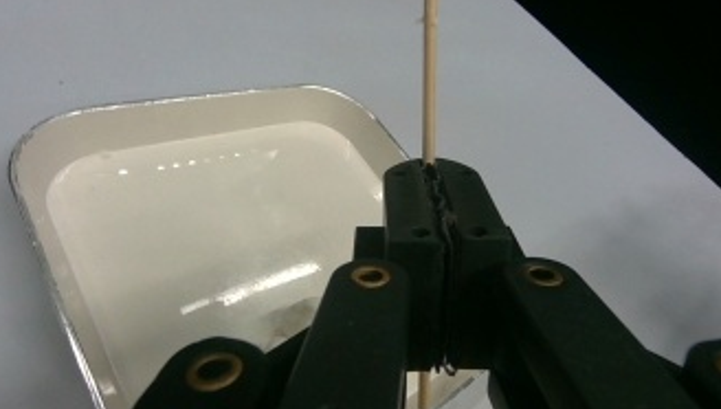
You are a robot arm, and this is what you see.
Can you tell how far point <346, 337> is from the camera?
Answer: around 62mm
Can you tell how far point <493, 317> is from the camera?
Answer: around 80mm
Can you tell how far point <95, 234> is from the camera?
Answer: around 165mm
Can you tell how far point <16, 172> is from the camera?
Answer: around 149mm
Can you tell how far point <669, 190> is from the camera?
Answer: around 366mm
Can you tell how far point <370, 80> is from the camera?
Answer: around 293mm
